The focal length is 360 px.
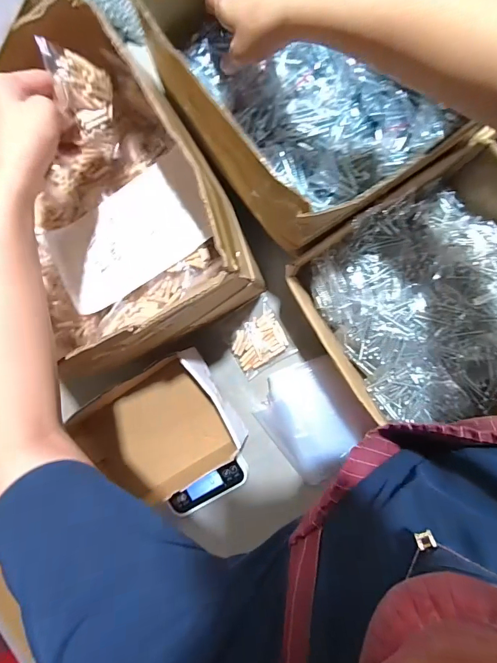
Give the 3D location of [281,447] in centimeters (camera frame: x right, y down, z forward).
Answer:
(5.2, 18.2, 57.6)

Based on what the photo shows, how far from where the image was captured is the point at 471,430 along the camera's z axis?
9.51 inches

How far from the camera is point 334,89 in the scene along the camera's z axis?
48.5cm

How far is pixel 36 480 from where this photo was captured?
0.258 meters

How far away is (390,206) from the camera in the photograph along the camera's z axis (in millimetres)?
424

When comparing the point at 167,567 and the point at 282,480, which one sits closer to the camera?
the point at 167,567

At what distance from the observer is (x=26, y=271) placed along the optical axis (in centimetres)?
31.7

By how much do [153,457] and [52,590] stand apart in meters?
0.365

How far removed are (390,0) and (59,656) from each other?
45.9 cm

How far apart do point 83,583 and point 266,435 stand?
382 millimetres

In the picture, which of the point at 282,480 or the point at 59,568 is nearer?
the point at 59,568

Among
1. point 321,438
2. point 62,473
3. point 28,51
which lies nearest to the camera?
point 62,473

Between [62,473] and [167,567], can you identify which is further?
[62,473]

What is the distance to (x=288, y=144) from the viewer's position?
0.481 m

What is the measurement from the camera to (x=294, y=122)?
1.602ft

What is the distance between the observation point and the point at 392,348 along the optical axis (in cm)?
44.4

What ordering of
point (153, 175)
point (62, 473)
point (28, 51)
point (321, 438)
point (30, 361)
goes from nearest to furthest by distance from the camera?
1. point (62, 473)
2. point (30, 361)
3. point (28, 51)
4. point (153, 175)
5. point (321, 438)

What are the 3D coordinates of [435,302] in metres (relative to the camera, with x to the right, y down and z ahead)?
(0.224, -0.035, 0.433)

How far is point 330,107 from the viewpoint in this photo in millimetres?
490

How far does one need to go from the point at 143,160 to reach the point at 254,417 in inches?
15.89

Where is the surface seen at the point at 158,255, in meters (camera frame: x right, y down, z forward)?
(-0.114, -0.097, 0.464)

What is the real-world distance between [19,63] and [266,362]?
0.450 metres

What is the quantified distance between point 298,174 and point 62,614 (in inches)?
18.31
